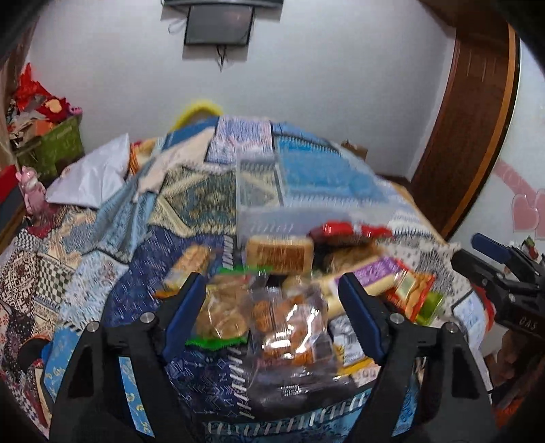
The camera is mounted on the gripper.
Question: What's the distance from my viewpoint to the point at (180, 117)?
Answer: around 117.9 centimeters

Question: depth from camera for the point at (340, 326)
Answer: around 18.3 centimeters

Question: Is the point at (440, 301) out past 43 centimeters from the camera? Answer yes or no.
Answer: no

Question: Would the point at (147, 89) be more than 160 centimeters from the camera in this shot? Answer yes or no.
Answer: no

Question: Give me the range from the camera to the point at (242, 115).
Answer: around 128.0 centimeters

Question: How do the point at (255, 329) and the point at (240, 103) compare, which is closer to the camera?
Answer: the point at (255, 329)

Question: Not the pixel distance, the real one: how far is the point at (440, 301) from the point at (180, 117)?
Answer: around 151.4 centimeters

